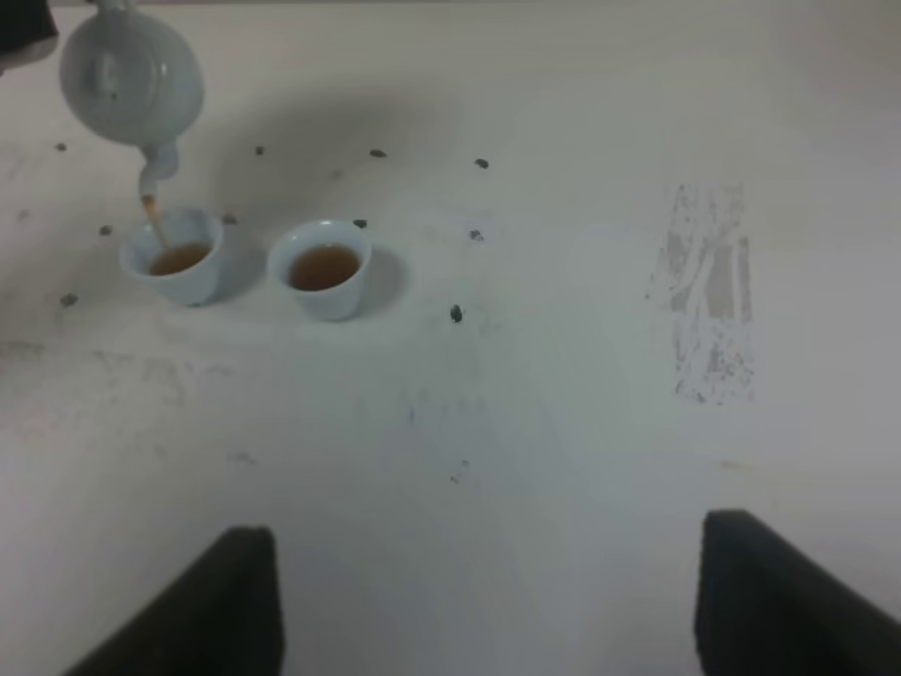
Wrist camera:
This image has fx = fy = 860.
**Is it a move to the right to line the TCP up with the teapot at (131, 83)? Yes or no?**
No.

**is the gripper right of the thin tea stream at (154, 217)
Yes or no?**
Yes.

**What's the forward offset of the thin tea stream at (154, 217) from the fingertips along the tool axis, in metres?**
0.380 m.

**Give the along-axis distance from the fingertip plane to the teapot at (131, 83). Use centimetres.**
35.0 cm.

